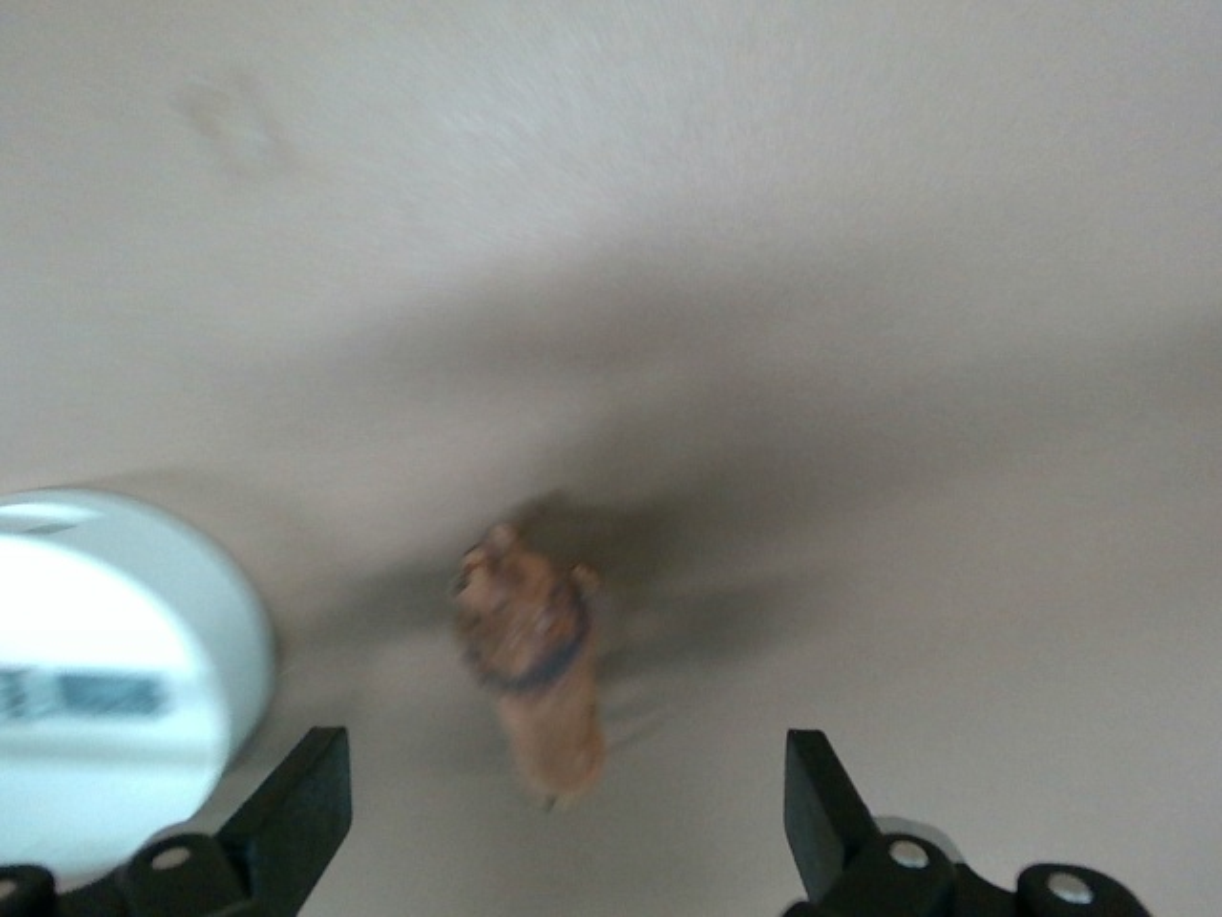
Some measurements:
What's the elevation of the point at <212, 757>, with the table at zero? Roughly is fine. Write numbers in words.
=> Three centimetres
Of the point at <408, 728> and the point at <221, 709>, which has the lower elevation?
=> The point at <408, 728>
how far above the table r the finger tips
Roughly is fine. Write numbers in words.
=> Nine centimetres
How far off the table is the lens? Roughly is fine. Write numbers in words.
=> Twenty-three centimetres
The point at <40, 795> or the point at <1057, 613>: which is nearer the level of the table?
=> The point at <1057, 613>
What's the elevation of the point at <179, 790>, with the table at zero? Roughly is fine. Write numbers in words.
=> Three centimetres
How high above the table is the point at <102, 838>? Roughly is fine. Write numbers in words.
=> Four centimetres
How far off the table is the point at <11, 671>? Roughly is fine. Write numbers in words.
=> Three centimetres
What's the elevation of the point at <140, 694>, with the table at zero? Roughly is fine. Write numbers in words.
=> Three centimetres
